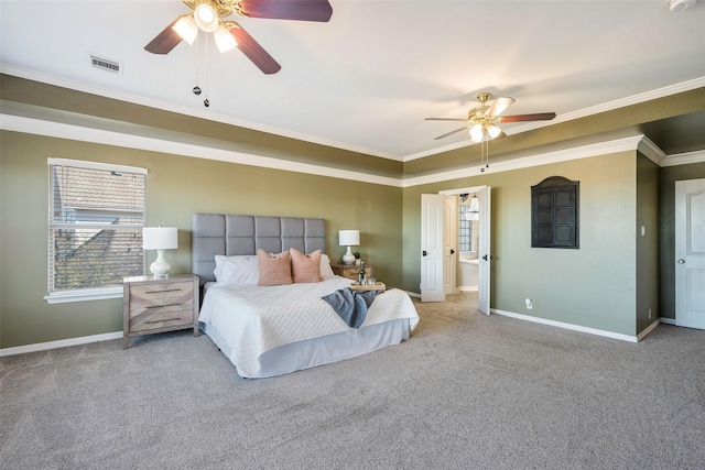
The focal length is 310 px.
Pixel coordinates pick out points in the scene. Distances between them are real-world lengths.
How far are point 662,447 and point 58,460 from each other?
363cm

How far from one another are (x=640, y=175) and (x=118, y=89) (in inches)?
249

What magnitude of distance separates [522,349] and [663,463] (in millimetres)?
1759

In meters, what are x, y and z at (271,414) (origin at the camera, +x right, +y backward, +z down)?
(-0.59, -2.27, 1.31)

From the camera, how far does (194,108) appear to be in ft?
12.7

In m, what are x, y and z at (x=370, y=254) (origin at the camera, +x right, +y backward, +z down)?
(0.36, -6.24, 0.40)

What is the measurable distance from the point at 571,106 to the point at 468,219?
13.9 feet

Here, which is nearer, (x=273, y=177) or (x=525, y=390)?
(x=525, y=390)

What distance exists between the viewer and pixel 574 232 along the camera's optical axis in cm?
433

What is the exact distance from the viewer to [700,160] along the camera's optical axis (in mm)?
4465

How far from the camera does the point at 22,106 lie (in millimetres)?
3070

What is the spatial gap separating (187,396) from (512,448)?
7.82ft

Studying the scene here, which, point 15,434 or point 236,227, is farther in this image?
point 236,227

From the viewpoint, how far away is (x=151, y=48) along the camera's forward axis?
82.4 inches

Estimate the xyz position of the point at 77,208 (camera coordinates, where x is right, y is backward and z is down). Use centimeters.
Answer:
(-322, -365, -31)

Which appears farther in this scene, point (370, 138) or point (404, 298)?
point (370, 138)

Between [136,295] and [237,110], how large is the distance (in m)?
2.47

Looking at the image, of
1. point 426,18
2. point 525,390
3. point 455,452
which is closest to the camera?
point 455,452

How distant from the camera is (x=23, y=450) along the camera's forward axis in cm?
186

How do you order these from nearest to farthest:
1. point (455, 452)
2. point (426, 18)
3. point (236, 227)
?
point (455, 452), point (426, 18), point (236, 227)

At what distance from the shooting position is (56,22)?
2336mm

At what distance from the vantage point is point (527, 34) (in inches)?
94.1

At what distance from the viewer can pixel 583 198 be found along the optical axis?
4273 millimetres
